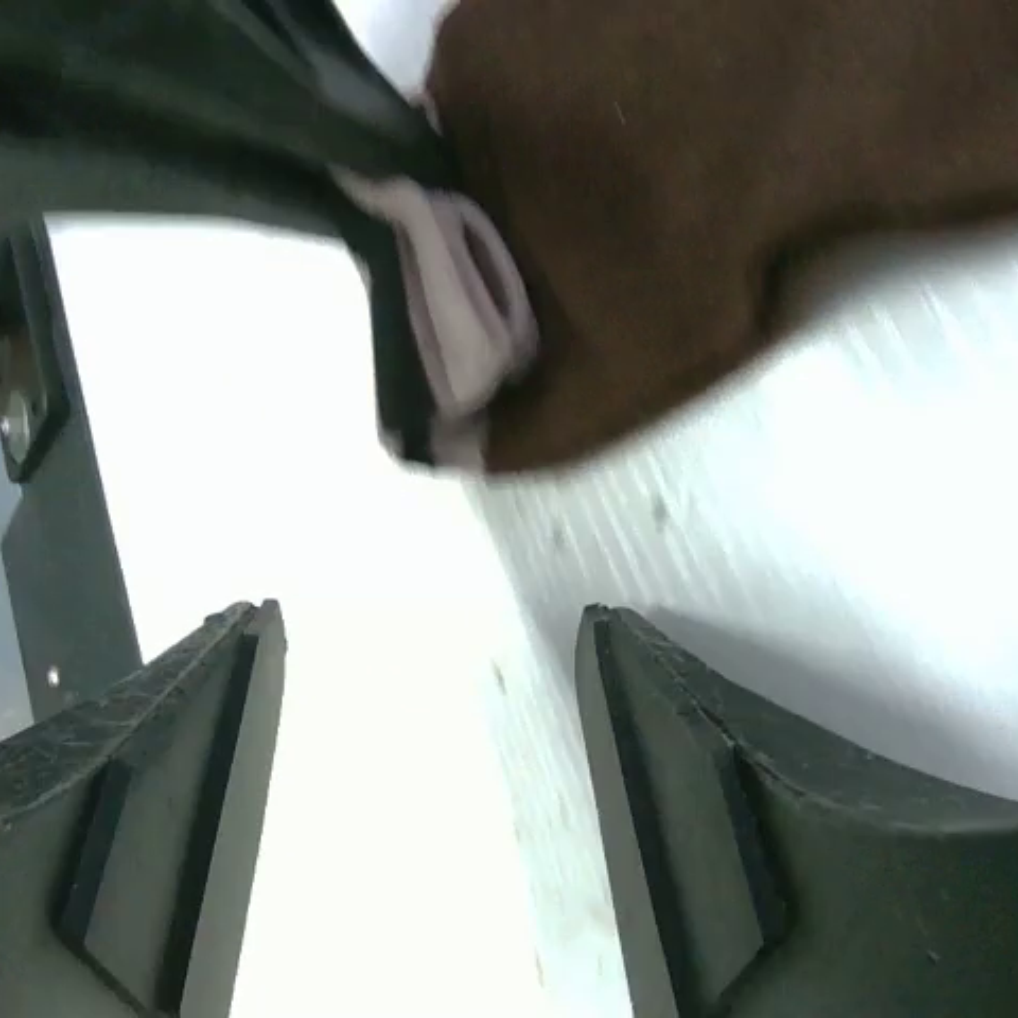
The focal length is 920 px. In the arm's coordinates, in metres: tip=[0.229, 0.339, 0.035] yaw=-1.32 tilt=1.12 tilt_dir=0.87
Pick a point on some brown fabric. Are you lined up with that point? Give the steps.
Brown fabric: pixel (686, 136)
Going straight down, the gripper lands at: (544, 604)
Gap right in the picture ≈ 0.035 m
Gap up in the picture ≈ 0.073 m
Picture right, in the arm's axes = (cos(yaw), sin(yaw)) = (cos(-1.32), sin(-1.32)) = (0.248, -0.969)
Picture up, in the arm's axes = (-sin(yaw), cos(yaw)) = (0.969, 0.248)
Move = gap right · picture right + gap up · picture up = 0.035 · (0.248, -0.969) + 0.073 · (0.969, 0.248) = (0.079, -0.016) m
New position = tip + move = (0.229, 0.339) + (0.079, -0.016) = (0.308, 0.323) m
Distance to move = √(0.079² + (-0.016)²) = 0.081 m
Lined up (within 0.02 m)? 0.081 ≥ 0.02, so no
